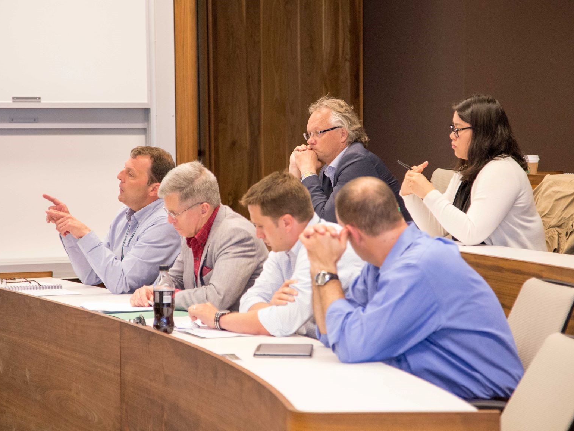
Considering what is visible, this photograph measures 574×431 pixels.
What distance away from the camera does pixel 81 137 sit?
9.00 metres

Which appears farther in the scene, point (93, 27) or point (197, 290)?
point (93, 27)

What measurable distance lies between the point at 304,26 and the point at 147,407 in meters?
6.65

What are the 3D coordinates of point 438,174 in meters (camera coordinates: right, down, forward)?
(0.91, -0.24, 8.52)

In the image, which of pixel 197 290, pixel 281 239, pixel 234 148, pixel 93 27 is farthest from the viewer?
pixel 234 148

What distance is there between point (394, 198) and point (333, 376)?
1.89ft

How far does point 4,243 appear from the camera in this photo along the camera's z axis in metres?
8.77

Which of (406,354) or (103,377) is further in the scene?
(103,377)

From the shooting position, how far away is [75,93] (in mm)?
8733

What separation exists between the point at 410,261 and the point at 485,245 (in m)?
2.64

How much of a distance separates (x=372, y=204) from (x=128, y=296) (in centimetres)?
261

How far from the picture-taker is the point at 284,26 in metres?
10.5

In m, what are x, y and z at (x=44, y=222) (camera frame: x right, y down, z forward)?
(-1.52, 0.05, 8.86)

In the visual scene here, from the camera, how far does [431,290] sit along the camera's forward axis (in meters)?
3.23

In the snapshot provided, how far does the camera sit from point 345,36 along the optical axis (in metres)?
10.7

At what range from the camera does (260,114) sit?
34.4 ft

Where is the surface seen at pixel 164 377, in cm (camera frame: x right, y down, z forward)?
(-35, 46, 400)

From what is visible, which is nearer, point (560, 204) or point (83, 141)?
point (560, 204)

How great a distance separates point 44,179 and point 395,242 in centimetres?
573

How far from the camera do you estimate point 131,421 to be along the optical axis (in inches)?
172

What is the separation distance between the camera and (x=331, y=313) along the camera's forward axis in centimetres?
341

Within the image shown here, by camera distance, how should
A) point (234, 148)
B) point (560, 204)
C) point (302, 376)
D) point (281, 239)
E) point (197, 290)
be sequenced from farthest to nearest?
point (234, 148) > point (560, 204) > point (197, 290) > point (281, 239) > point (302, 376)

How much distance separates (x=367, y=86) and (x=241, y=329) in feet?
23.9
